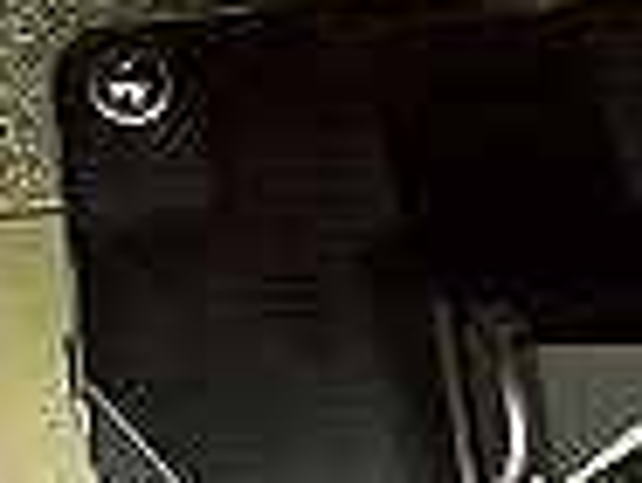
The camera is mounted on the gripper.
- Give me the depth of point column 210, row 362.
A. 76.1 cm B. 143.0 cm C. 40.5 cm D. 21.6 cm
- C
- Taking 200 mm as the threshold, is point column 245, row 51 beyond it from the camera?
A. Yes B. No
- A
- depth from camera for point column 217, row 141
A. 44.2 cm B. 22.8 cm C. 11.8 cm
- A
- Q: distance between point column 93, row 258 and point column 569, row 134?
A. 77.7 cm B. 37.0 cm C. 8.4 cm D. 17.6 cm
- B
